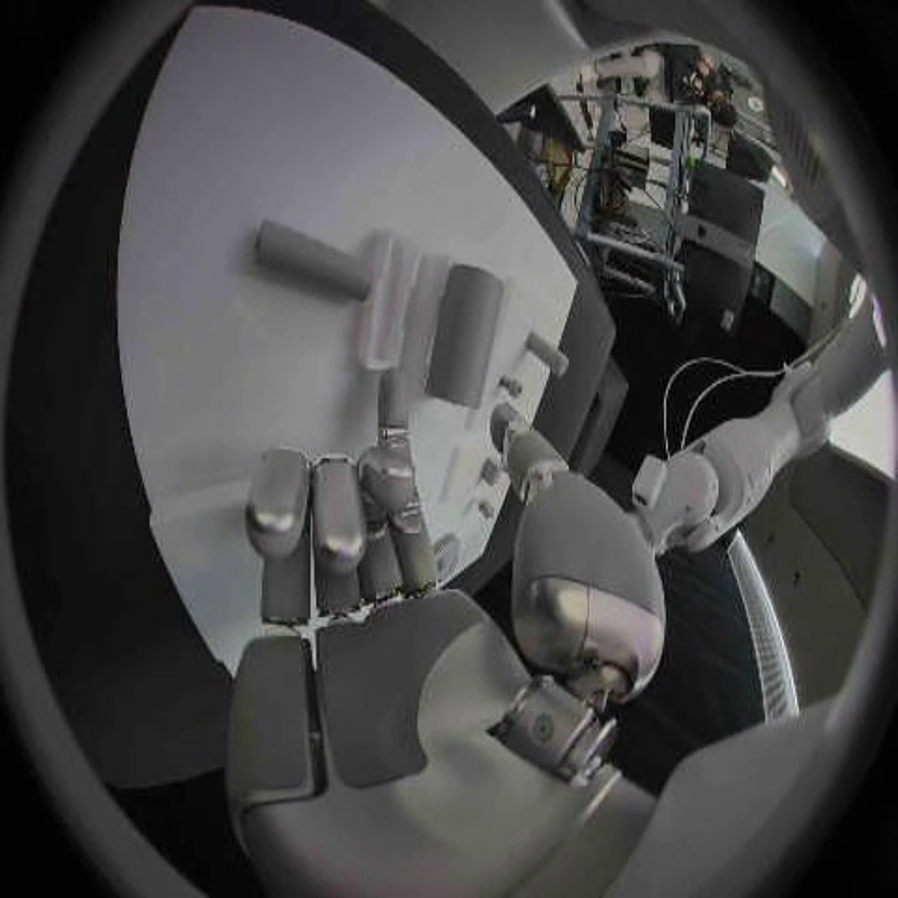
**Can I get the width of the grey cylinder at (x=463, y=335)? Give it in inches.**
Maybe 1.2 inches.

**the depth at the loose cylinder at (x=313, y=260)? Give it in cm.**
8.0 centimeters, roughly.

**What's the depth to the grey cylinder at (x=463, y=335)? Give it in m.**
The depth is 0.127 meters.

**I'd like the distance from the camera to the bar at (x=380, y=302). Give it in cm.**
Estimated at 11.3 centimeters.

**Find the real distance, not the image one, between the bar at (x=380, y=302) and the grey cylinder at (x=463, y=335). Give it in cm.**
Approximately 4.4 centimeters.

